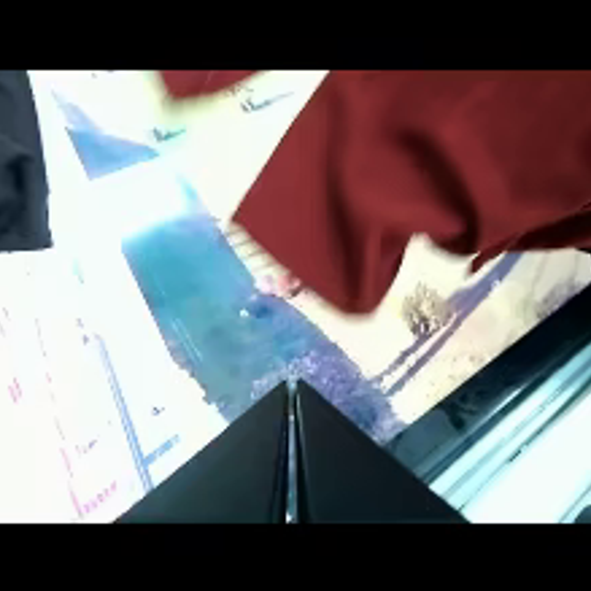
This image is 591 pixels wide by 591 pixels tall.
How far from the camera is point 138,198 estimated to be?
0.597 metres

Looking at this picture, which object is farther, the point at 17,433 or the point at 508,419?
the point at 508,419

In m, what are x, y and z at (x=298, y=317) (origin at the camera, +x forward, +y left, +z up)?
(0.631, -0.003, -0.021)

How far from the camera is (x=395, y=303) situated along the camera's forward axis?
0.690 m

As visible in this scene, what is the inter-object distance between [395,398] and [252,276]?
0.189 meters

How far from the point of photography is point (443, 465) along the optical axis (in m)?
0.660

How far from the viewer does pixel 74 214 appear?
1.844 ft

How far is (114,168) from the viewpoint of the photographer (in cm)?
59.4

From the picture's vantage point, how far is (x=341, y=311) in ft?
2.151

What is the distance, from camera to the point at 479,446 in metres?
0.688

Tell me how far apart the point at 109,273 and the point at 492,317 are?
432 millimetres

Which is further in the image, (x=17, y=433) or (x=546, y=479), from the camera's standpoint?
(x=546, y=479)

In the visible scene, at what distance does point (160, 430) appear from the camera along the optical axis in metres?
0.537

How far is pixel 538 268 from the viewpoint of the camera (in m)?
0.804

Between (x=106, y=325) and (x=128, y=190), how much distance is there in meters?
0.132

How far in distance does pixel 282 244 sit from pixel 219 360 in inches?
5.30

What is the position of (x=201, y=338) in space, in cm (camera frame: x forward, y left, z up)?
(58.0, 8.5, -3.9)

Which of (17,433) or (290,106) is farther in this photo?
(290,106)

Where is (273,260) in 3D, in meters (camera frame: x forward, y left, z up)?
(0.640, 0.021, 0.035)

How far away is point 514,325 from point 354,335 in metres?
0.221

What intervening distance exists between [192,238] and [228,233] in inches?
1.44
